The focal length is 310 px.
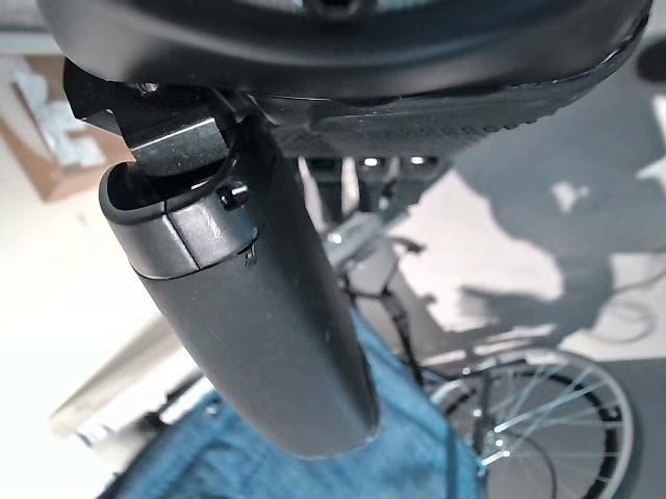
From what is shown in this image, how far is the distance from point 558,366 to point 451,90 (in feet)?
2.820

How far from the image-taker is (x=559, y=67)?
0.050m

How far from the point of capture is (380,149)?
0.076 meters

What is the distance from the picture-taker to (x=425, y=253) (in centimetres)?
76.2

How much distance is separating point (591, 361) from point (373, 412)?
2.594ft

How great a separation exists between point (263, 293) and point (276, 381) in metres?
0.028

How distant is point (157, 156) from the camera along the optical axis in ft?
0.186

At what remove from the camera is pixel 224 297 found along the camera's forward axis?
0.220ft

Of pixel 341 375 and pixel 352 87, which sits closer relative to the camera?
pixel 352 87

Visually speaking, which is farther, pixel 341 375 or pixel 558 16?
pixel 341 375

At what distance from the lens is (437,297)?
0.804 metres

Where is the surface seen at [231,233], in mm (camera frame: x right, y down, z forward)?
(-19, -5, 61)

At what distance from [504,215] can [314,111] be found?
68.2 centimetres

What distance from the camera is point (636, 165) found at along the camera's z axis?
0.503m

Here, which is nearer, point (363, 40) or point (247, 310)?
point (363, 40)

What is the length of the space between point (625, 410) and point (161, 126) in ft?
3.034

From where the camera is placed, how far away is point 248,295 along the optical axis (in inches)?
2.68

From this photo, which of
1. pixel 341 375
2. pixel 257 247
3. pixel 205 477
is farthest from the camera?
pixel 205 477

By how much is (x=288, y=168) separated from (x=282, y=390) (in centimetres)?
5.8

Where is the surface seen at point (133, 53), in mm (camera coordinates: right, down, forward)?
(-28, -29, 45)

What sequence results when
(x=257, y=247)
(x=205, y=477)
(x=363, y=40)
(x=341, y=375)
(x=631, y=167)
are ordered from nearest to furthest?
(x=363, y=40) → (x=257, y=247) → (x=341, y=375) → (x=205, y=477) → (x=631, y=167)

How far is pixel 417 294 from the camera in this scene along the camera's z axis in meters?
0.828

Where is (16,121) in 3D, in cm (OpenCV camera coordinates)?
(-87.6, -38.8, 86.7)
